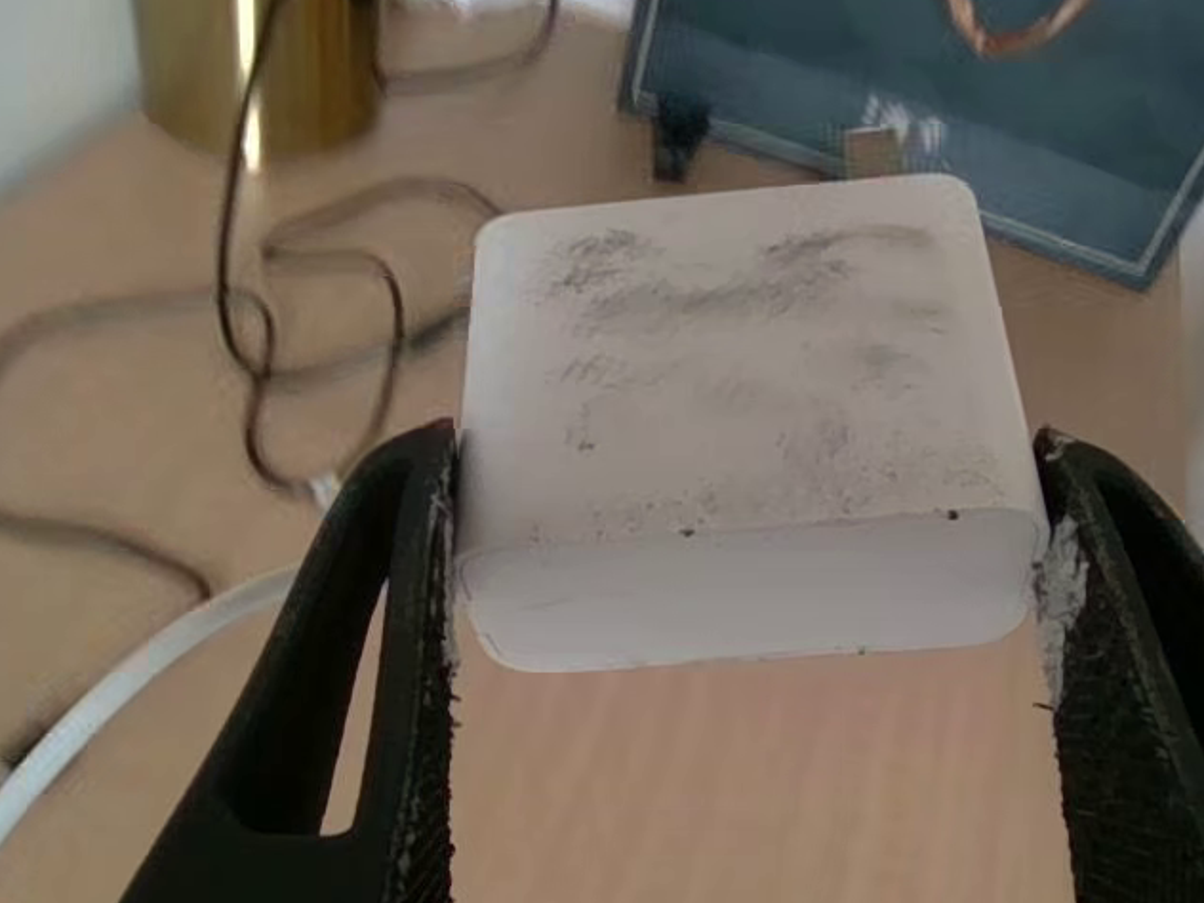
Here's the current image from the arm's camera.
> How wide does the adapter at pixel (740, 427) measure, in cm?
Around 5.7 centimetres across.
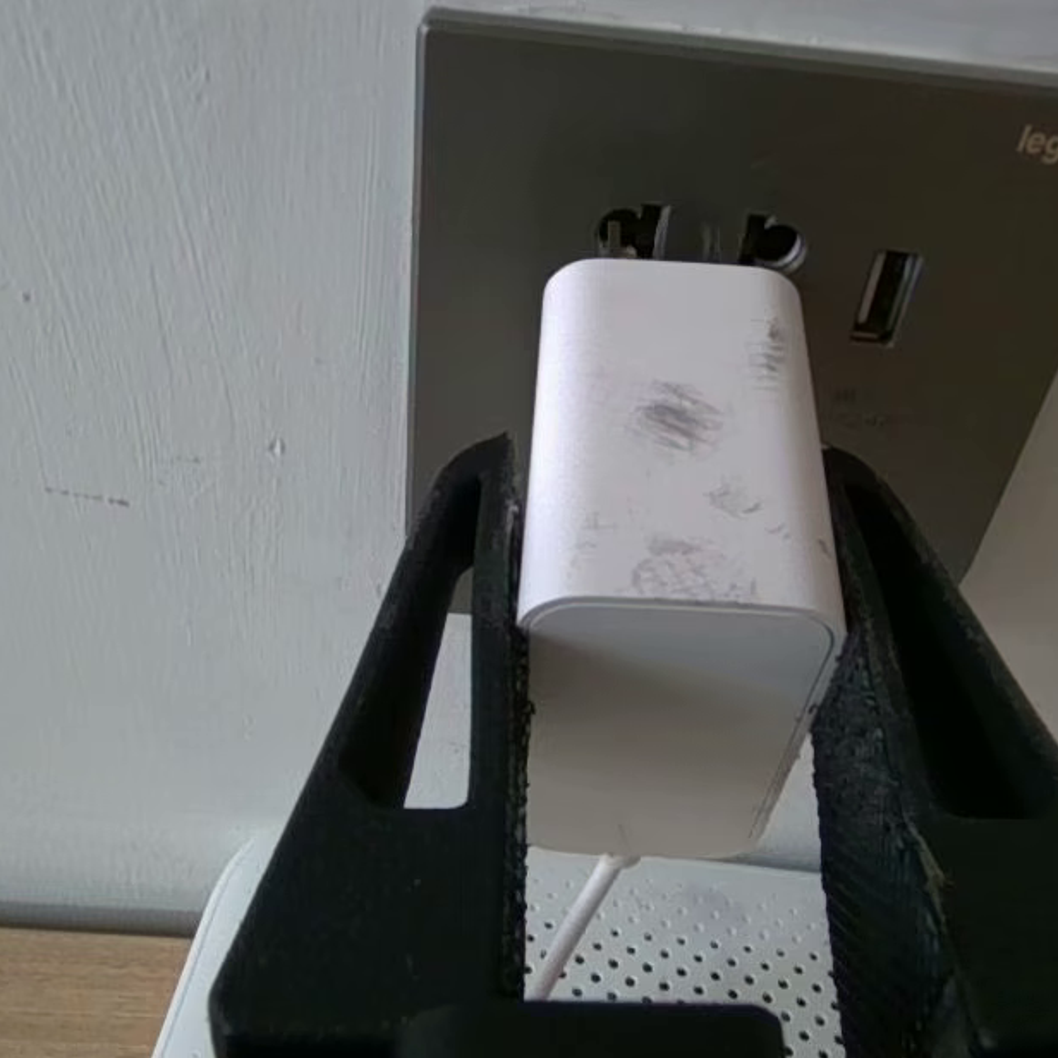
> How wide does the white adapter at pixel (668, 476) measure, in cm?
Around 2.8 centimetres across.
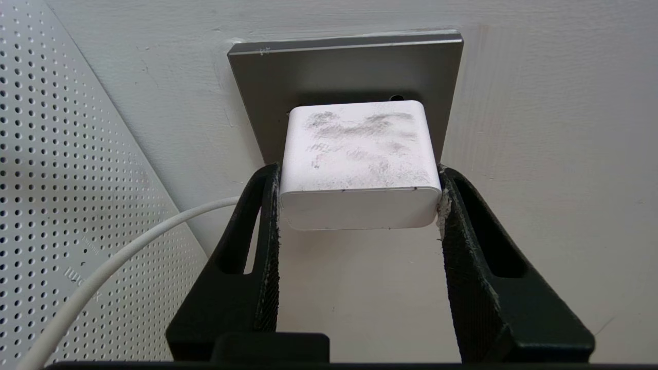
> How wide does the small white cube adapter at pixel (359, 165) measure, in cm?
Around 5.5 centimetres across.
